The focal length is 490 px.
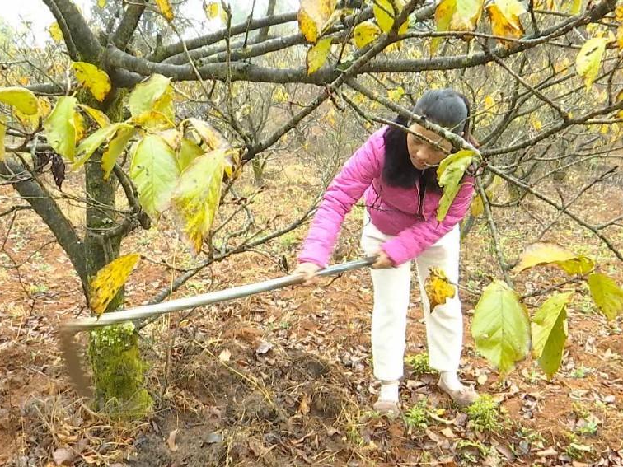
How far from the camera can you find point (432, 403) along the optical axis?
3289 millimetres

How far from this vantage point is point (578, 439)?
3.11 meters

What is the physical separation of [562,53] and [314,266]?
21.3ft

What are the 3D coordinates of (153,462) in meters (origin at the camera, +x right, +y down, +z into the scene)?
(-0.83, 1.21, 2.54)

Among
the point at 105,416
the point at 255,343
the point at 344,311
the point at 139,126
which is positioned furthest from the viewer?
the point at 344,311

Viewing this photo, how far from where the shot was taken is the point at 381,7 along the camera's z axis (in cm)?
101

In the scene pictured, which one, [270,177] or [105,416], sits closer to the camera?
[105,416]

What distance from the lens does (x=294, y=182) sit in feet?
37.7

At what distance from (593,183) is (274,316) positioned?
3.48 meters

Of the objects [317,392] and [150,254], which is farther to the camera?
[150,254]

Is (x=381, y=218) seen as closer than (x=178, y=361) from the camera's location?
Yes

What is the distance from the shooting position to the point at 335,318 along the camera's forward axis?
14.9ft

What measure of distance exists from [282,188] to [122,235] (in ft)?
28.4

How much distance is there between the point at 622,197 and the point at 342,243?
27.9ft

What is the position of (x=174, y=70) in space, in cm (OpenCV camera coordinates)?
(-48, -57, 168)

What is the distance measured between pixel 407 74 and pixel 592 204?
23.8ft

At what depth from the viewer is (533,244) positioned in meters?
0.97

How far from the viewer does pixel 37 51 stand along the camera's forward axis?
460 cm

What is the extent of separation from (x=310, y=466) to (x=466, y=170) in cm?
222

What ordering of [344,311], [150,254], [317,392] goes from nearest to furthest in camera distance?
1. [317,392]
2. [344,311]
3. [150,254]

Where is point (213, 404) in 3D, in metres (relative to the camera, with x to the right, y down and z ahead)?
(-0.61, 1.07, 3.01)

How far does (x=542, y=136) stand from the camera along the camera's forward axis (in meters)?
1.05

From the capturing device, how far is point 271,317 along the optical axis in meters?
4.43
